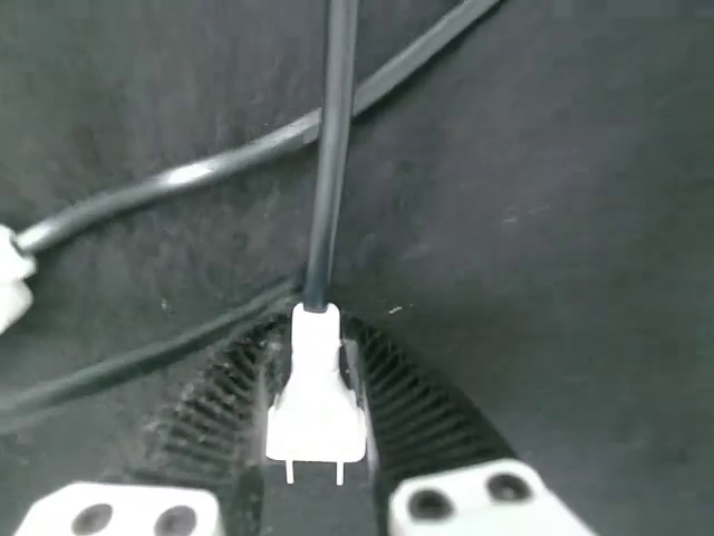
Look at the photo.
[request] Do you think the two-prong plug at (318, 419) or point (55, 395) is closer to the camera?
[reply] the two-prong plug at (318, 419)
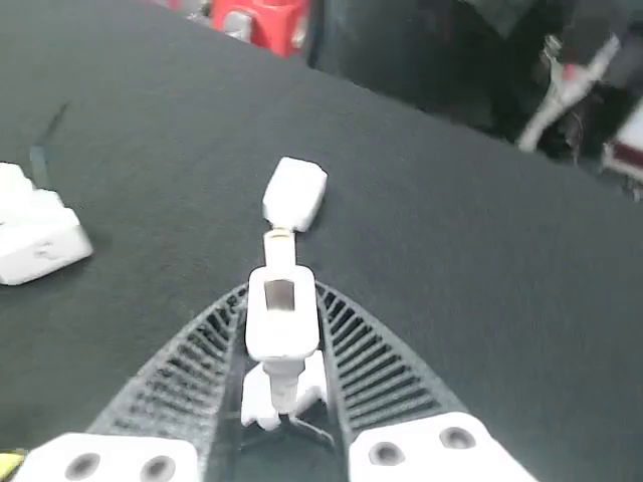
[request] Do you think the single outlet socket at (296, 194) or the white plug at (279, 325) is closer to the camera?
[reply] the white plug
